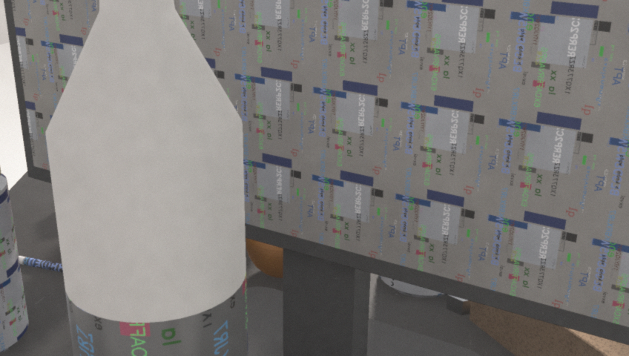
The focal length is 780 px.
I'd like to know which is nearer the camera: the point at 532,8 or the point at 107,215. The point at 107,215 is closer to the camera.
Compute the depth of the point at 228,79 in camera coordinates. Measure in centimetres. 49.6 cm, roughly.
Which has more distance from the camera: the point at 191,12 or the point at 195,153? The point at 191,12 is the more distant one.
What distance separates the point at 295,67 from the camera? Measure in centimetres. Somewhere near 46.8 cm.
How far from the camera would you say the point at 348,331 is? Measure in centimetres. Close to 53.0 cm.
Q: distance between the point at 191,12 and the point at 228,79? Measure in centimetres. Approximately 4.8 cm.
